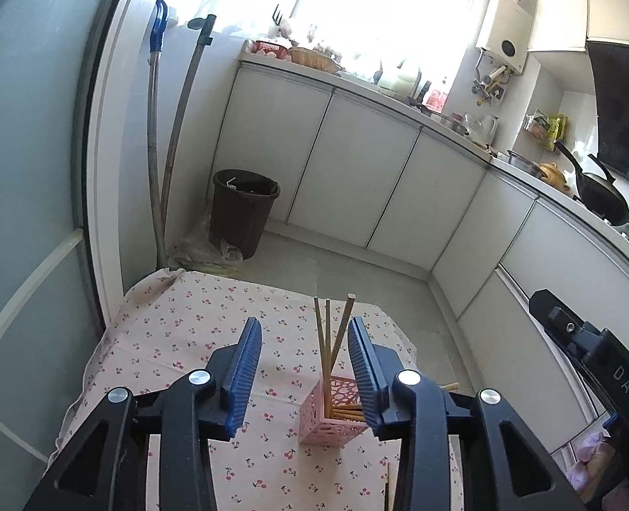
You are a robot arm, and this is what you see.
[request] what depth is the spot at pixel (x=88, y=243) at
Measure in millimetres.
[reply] 277 mm
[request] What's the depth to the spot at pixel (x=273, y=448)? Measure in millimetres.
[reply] 317 mm
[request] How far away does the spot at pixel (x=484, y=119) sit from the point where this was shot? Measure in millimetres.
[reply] 1373 mm
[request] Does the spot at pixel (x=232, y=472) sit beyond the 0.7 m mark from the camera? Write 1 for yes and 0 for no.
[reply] 0
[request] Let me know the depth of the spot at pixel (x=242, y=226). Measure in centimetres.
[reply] 98.2 cm
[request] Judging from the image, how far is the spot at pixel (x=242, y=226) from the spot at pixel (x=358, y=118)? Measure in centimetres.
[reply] 63.7 cm
